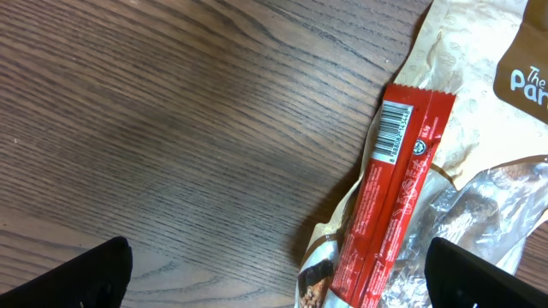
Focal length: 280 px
**Question:** Calculate the distance from point x=141, y=67 to point x=384, y=189. In m, please. Return JSON.
**Answer:** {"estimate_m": 0.147}

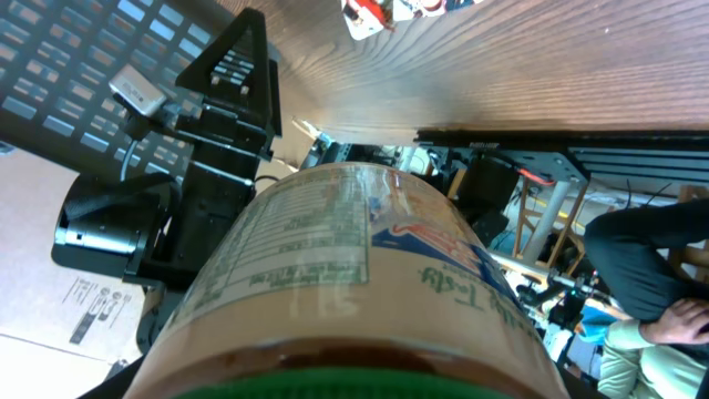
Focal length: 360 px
**Question:** Calculate the distance from point x=196, y=326 to point x=134, y=112. In m, please. Return JSON.
**Answer:** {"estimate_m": 0.292}

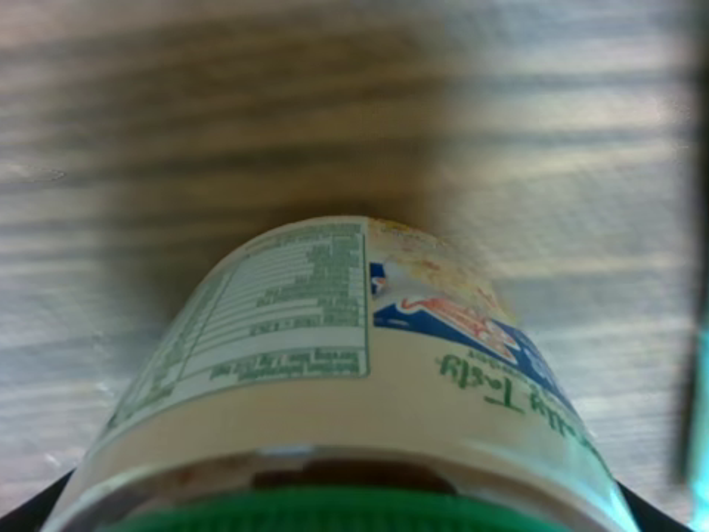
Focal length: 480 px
**Question:** Calculate the distance from point x=618, y=87 to point x=596, y=398. In m, please. Return JSON.
**Answer:** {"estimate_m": 0.070}

